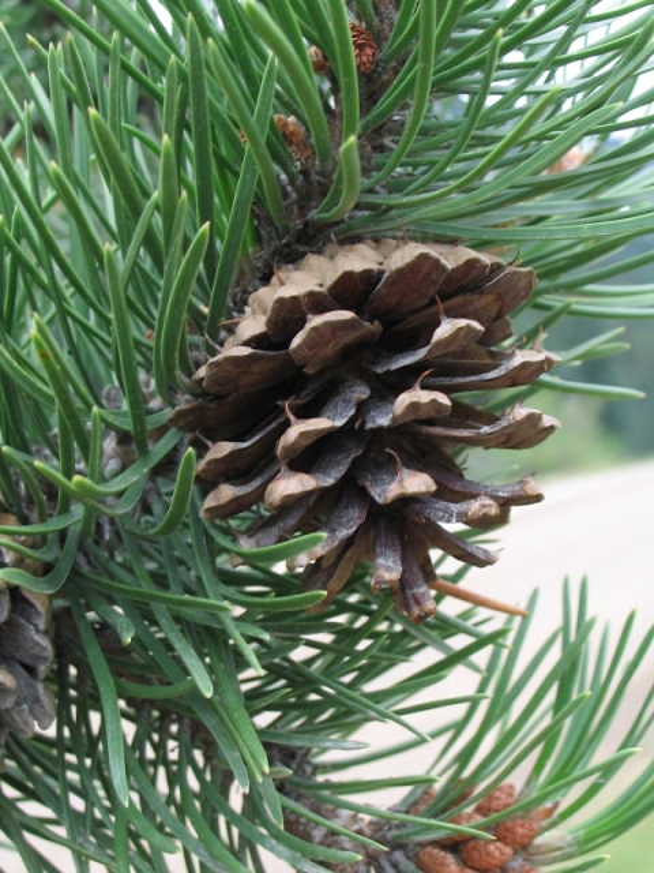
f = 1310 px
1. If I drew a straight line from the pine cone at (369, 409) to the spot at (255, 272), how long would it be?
1.2 inches
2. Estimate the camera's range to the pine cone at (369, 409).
6.2 inches
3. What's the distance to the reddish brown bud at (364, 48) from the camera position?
6.6 inches
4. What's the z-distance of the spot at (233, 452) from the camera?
6.2 inches
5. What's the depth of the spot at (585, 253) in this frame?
7.5 inches
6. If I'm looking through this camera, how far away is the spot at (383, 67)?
6.7 inches
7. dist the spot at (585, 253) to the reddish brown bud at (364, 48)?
1.8 inches
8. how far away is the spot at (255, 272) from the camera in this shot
6.9 inches
